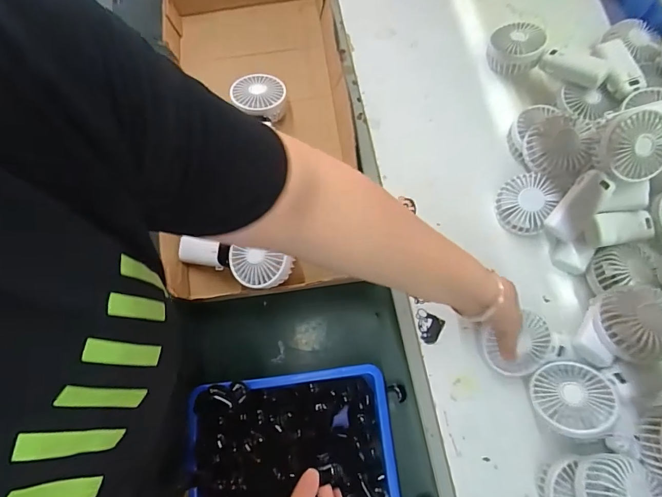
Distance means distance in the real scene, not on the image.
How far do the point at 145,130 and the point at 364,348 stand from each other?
0.447 meters

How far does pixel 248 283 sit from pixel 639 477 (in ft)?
1.618

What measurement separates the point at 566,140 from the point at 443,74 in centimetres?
25.7

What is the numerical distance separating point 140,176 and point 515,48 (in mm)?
631

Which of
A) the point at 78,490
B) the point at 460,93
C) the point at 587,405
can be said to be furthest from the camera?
the point at 460,93

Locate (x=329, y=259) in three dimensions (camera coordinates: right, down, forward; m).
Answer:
(-0.001, 0.010, 0.371)

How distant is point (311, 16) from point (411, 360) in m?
0.616

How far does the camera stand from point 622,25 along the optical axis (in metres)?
0.648

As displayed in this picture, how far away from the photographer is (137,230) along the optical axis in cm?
22.6

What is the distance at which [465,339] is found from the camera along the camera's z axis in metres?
0.546

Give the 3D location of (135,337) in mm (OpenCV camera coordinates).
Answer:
(-112, 51, 228)

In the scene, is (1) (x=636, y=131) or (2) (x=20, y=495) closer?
(2) (x=20, y=495)

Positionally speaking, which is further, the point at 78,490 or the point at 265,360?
the point at 265,360

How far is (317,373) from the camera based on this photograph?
51.4 centimetres

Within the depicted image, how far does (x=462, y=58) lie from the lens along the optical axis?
0.676 m

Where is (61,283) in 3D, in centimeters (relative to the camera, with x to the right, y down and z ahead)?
(-12.3, 1.6, 18.2)

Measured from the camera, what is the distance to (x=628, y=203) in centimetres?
52.4

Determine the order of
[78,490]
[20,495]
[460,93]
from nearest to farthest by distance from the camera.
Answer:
1. [20,495]
2. [78,490]
3. [460,93]

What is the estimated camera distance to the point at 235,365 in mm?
554

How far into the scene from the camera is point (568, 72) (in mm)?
594

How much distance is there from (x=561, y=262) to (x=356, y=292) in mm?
292

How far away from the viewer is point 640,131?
19.14 inches

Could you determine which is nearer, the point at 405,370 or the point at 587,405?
the point at 587,405
